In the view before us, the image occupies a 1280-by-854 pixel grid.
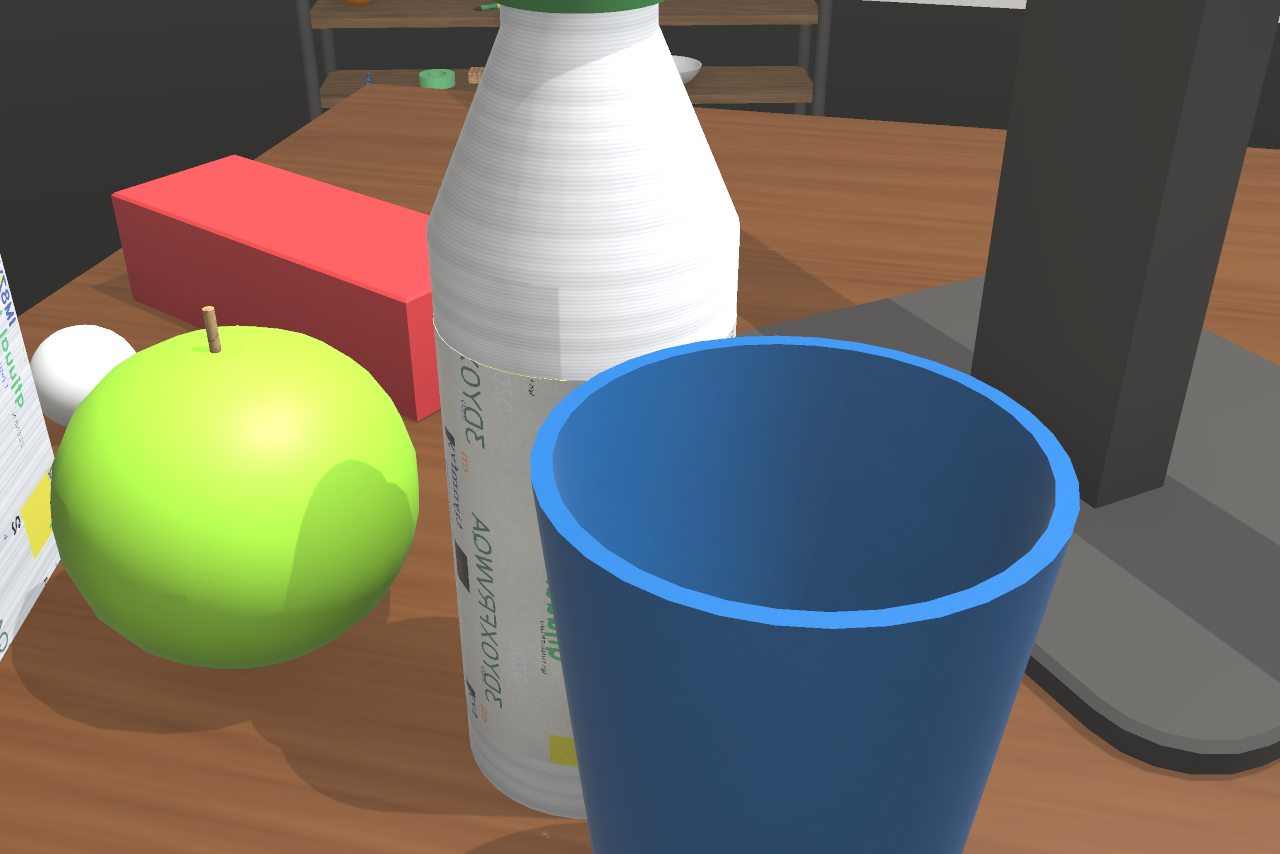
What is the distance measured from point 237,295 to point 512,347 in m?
0.254

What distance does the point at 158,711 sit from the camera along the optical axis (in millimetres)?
295

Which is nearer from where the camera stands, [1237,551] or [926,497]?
[926,497]

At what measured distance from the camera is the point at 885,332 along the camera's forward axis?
44.2cm

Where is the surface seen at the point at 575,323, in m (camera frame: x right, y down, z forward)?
(-0.010, -0.017, 0.211)

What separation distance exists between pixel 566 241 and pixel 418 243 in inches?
8.94

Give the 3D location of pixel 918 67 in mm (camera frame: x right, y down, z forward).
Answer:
(833, -1076, 3879)

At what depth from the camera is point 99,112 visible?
11.366 feet

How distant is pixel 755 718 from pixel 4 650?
0.228 m

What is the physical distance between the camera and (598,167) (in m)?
0.205

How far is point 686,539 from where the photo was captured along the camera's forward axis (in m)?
0.218

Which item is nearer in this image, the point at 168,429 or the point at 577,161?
the point at 577,161

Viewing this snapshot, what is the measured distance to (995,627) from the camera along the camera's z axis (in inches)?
6.09

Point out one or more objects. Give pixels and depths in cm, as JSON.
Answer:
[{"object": "block", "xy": [289, 265], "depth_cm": 41.4}]

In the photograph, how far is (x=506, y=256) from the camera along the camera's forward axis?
20.9 cm

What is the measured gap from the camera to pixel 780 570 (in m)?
0.224

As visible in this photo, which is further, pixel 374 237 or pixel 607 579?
pixel 374 237

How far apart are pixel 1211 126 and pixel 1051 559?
0.187 metres
